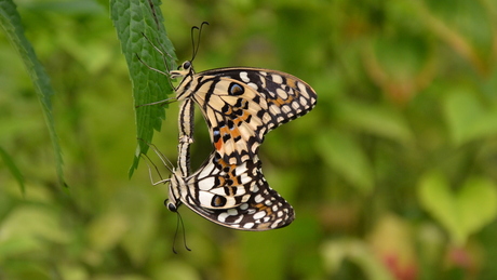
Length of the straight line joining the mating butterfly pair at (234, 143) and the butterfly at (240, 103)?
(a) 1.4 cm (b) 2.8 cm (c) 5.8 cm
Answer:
a
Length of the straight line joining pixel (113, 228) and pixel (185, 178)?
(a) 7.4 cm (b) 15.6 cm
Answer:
b
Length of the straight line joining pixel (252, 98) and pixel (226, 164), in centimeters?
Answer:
2.5 cm
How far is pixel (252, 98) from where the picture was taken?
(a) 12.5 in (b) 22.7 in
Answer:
a
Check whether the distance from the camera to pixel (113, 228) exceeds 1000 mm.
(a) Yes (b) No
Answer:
b
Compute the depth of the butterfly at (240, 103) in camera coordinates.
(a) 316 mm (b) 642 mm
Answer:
a
